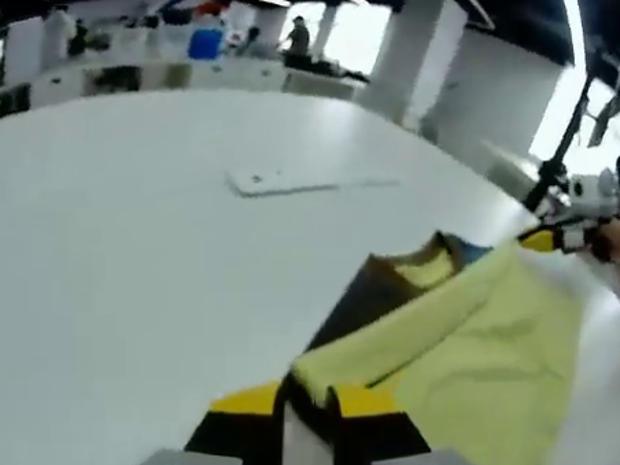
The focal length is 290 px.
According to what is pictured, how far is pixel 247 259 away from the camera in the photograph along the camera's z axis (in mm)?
224

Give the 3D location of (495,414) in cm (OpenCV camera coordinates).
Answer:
(13.2, 12.2, 14.2)

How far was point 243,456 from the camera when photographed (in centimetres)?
6.0

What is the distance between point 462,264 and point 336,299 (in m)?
0.160

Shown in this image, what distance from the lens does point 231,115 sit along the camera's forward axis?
0.550 m

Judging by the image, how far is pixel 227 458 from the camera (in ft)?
0.187

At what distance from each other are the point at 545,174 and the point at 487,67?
170.24 inches

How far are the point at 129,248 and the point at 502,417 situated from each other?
309 millimetres

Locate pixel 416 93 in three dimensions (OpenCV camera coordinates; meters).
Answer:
(1.537, -2.046, 3.715)

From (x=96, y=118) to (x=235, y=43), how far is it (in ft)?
16.332

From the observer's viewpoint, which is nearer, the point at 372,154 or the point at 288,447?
the point at 288,447

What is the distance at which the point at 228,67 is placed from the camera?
5.975ft

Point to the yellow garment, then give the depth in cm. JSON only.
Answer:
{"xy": [478, 380], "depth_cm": 16.5}

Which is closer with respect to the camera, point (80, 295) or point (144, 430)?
point (144, 430)

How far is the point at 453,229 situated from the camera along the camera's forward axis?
0.375 m

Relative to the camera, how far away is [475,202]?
51.9 cm

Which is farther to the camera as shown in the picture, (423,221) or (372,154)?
(372,154)

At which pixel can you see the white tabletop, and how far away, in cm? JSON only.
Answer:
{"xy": [58, 296], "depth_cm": 14.2}

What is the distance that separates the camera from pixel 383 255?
27.0 centimetres
